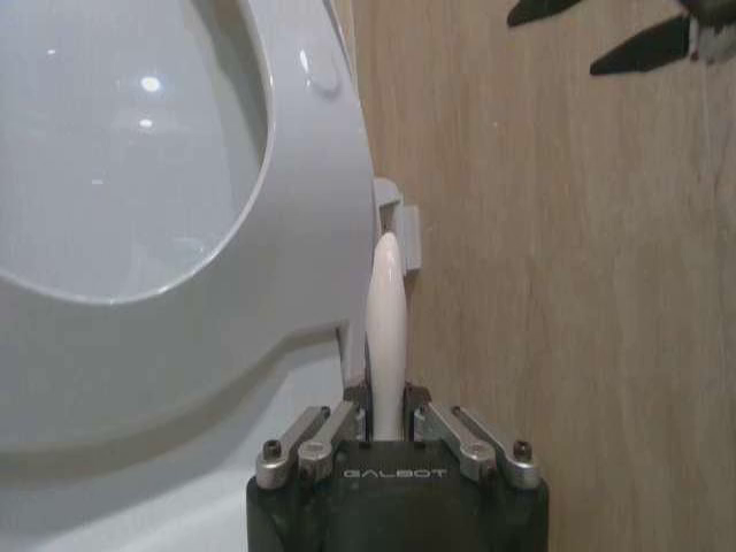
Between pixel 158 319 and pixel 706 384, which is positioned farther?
pixel 706 384

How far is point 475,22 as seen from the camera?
1.819 ft

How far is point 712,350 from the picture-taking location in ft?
1.170

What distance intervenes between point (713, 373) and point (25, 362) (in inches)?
21.12

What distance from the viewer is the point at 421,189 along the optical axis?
2.137ft

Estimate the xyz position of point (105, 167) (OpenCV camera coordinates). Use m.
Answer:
(-0.188, -0.062, 0.264)

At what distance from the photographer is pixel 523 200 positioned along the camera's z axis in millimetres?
504

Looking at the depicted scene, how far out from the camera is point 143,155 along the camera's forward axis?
0.912ft

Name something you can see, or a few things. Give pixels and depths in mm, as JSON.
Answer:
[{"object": "toilet brush", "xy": [385, 329], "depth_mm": 185}]

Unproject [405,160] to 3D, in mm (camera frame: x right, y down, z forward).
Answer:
(65, -168, 682)

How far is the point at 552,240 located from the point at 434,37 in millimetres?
328

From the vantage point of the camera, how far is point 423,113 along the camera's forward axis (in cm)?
64.3

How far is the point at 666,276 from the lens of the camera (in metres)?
0.383

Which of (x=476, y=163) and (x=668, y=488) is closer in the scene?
(x=668, y=488)

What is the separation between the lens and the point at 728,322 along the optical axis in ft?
1.138

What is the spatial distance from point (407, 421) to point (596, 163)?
0.388 m

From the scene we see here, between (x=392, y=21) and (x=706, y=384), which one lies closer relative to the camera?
(x=706, y=384)

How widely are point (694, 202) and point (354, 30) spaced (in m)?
0.648
